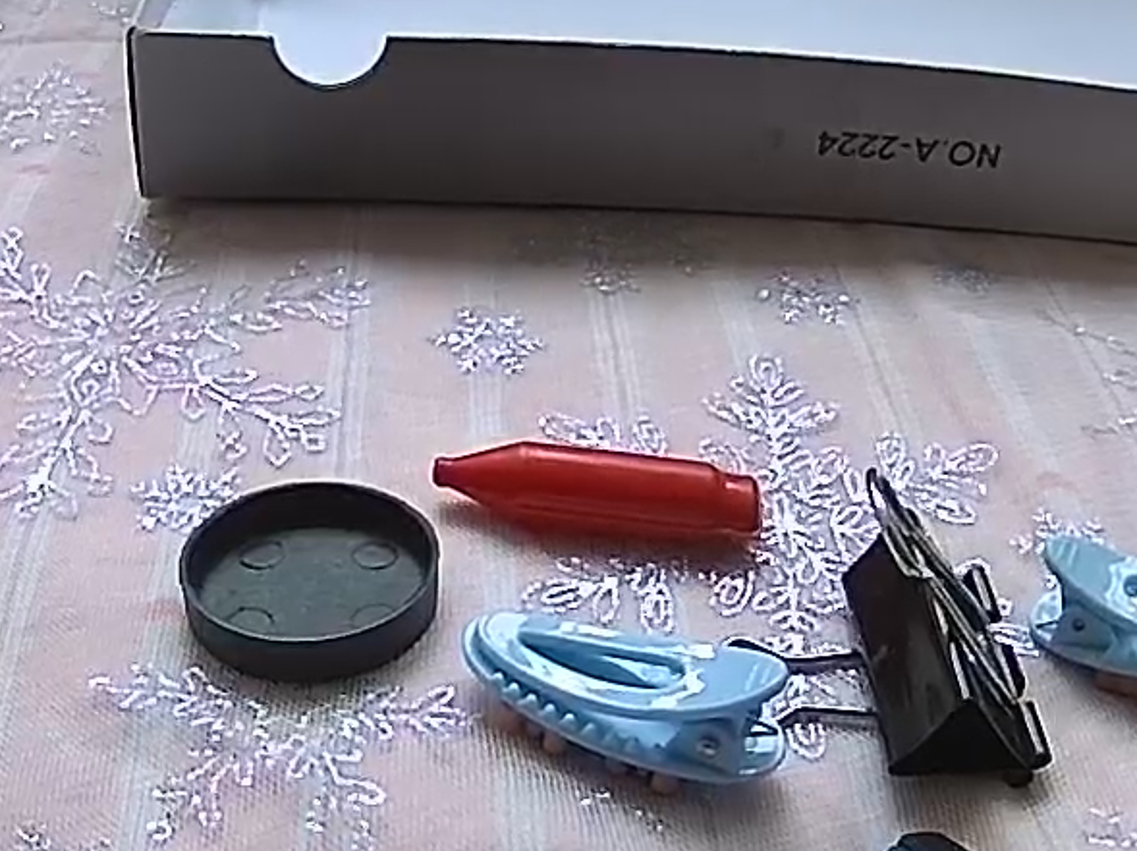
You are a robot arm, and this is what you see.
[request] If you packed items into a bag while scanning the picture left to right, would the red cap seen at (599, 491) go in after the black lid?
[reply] yes
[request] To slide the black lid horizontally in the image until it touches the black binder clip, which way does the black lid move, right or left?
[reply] right
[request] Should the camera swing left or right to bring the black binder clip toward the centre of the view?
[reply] right
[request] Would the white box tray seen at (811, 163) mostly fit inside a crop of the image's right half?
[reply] yes
